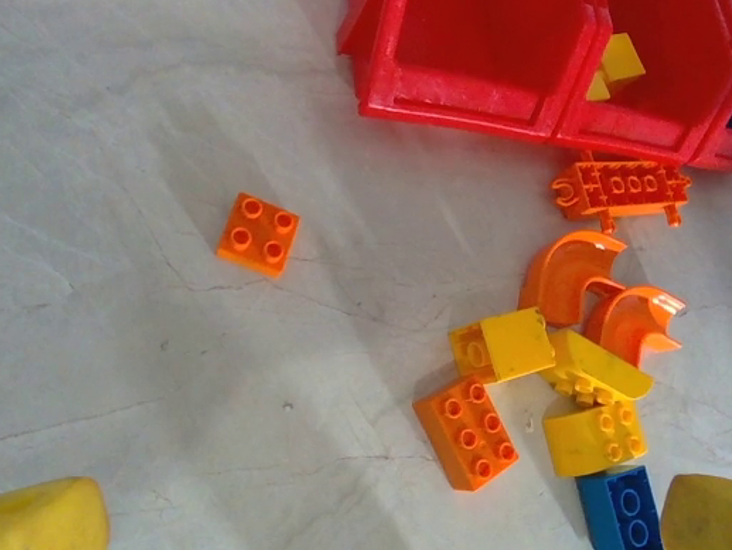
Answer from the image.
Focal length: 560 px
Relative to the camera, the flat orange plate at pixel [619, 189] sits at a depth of 13.9 in.
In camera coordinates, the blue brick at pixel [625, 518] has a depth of 11.3 in.
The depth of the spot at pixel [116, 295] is 9.4 in.
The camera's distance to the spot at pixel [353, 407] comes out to 10.4 in.
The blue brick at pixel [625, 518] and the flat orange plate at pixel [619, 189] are 7.8 in apart.
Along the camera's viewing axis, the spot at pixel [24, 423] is 8.4 in out.
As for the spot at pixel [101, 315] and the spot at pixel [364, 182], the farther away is the spot at pixel [364, 182].
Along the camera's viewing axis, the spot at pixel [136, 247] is 9.8 in out.
